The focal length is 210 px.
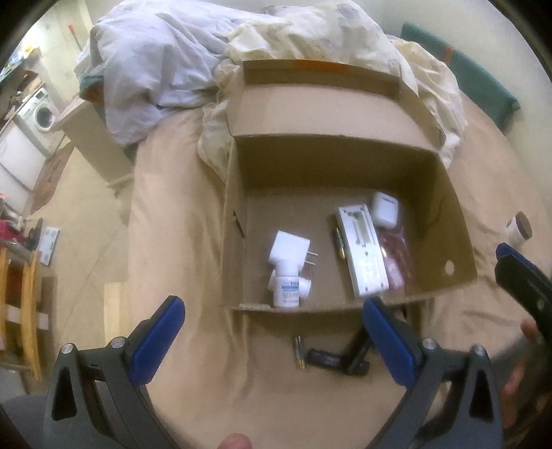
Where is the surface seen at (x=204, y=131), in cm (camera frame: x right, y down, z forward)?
(-12.4, -18.2, 33.1)

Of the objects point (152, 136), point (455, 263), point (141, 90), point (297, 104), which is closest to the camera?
point (455, 263)

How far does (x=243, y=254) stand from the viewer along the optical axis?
0.28 m

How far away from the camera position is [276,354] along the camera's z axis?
22.6cm

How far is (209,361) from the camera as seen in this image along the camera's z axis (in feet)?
0.73

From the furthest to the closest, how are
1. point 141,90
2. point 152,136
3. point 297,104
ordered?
point 152,136 → point 141,90 → point 297,104

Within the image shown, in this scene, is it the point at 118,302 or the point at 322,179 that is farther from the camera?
the point at 118,302

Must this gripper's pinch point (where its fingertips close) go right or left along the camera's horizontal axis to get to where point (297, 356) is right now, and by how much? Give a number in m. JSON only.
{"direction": "right", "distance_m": 0.028}

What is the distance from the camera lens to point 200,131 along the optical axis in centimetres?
38.3

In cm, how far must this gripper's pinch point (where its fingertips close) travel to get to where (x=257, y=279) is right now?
14.0

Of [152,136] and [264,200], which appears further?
[152,136]

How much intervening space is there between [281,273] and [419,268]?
0.21 m

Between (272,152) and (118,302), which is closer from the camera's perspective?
(272,152)

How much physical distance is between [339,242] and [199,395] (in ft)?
0.91

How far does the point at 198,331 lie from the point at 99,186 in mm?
1281

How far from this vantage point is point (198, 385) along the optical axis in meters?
0.21

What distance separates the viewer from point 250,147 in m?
0.24

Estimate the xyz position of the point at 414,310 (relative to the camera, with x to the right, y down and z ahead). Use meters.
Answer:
(0.196, 0.106, 0.238)

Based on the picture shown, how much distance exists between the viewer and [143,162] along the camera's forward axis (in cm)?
35.6

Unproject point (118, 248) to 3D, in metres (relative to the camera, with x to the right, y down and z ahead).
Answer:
(-0.728, 0.064, 0.799)

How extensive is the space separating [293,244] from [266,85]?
0.891ft

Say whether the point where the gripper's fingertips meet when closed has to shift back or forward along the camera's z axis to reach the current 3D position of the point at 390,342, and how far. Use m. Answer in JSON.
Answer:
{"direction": "back", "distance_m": 0.060}

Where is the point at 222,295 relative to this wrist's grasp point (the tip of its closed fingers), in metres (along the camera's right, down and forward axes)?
(-0.041, 0.013, 0.030)

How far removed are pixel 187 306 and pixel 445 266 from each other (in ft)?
1.16

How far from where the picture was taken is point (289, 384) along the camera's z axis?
0.687ft

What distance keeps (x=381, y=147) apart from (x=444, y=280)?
20.1 cm

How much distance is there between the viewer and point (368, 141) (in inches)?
8.72
